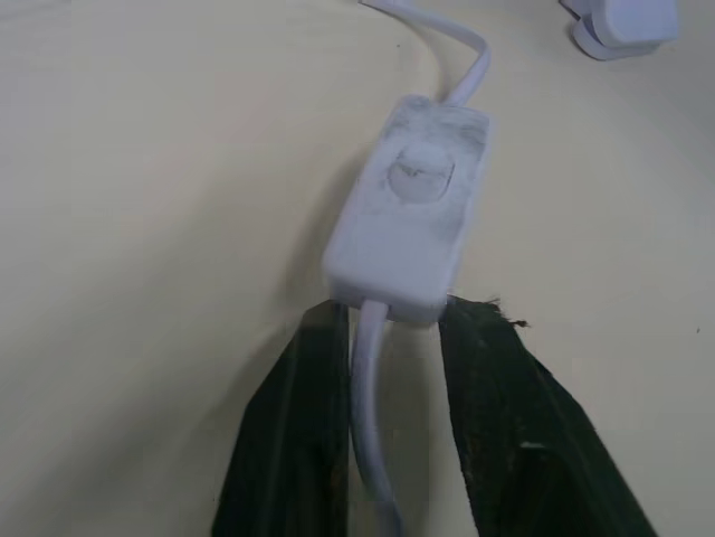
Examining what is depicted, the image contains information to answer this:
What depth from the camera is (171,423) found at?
0.090 meters

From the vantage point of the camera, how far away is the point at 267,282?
11.2cm

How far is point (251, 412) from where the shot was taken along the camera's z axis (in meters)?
0.066

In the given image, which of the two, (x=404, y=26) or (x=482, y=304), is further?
(x=404, y=26)

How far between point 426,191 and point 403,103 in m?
0.030

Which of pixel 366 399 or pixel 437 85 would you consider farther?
pixel 437 85

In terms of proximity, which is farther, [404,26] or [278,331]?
[404,26]

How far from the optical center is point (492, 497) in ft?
0.219

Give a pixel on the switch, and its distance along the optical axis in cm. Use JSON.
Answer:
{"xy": [407, 213], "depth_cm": 9.0}

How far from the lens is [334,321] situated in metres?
0.080

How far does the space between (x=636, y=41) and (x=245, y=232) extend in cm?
22.7

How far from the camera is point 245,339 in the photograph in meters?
0.103

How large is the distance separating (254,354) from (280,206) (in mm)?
43

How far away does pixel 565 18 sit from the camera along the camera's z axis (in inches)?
9.40

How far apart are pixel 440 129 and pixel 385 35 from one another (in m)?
0.100

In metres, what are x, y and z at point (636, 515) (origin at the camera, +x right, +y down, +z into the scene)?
(0.036, 0.032, 0.056)

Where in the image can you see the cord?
[370, 446]

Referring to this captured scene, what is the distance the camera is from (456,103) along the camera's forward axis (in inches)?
6.25

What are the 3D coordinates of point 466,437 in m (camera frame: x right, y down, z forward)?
(0.018, 0.028, 0.074)
